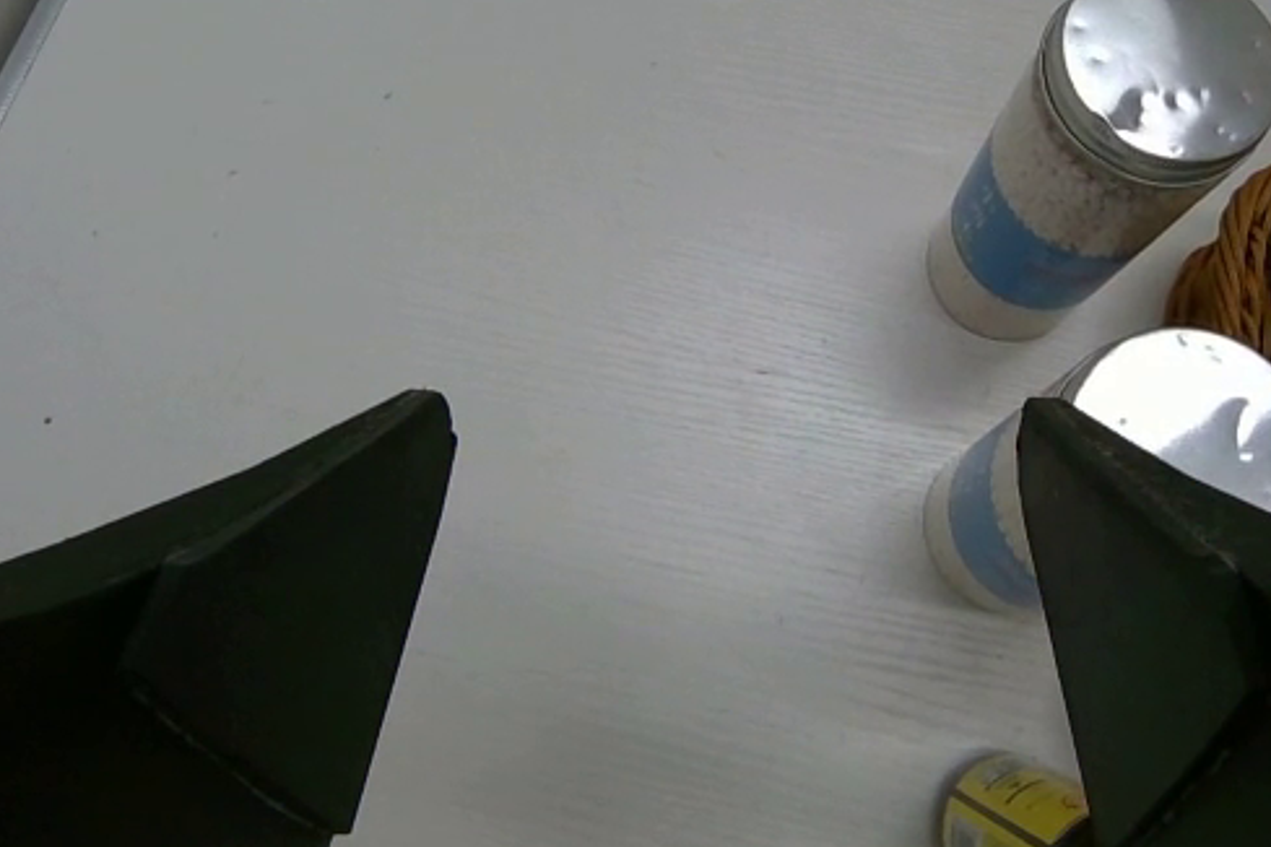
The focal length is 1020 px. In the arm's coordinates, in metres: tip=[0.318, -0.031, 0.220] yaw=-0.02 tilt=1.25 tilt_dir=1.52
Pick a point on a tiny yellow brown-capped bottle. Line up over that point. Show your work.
Tiny yellow brown-capped bottle: at (1020, 845)
Going straight down, the gripper lands at: (695, 573)
Error right in the image ≈ 0.081 m
Error up in the image ≈ -0.073 m
Image right, in the arm's axes = (cos(yaw), sin(yaw)) = (cos(-0.02), sin(-0.02)) = (1.000, -0.020)
Image up, in the arm's axes = (-sin(yaw), cos(yaw)) = (0.020, 1.000)
Move = error right * image right + error up * image up = 0.081 * (1.000, -0.020) + (-0.073) * (0.020, 1.000) = (0.080, -0.075) m
Target = tip + move = (0.318, -0.031) + (0.080, -0.075) = (0.398, -0.106) m
Length of the move = sqrt(0.080^2 + (-0.075)^2) = 0.110 m
Lined up before moving (within 0.02 m)? 0.110 >= 0.02, so no
